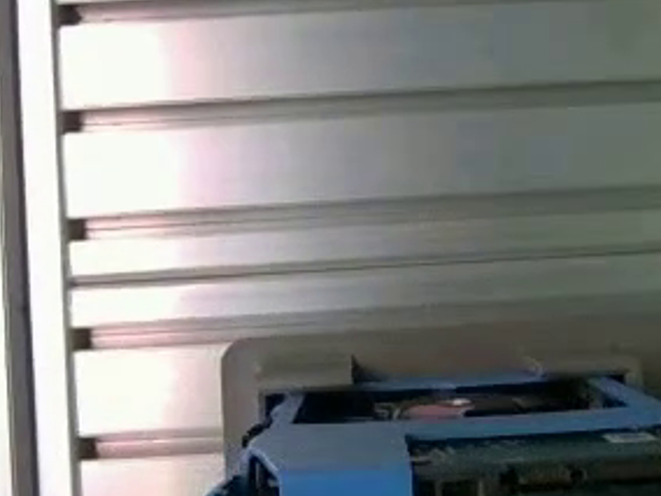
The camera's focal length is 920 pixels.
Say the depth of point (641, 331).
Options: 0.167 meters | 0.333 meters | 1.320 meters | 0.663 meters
0.333 meters
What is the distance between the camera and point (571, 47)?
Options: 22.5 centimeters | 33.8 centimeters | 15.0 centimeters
33.8 centimeters
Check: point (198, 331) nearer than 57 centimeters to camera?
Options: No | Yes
Yes
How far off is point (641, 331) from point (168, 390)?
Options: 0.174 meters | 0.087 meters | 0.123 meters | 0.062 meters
0.174 meters
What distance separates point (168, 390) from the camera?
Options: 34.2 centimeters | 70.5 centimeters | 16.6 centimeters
34.2 centimeters
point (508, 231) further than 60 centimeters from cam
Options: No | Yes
No
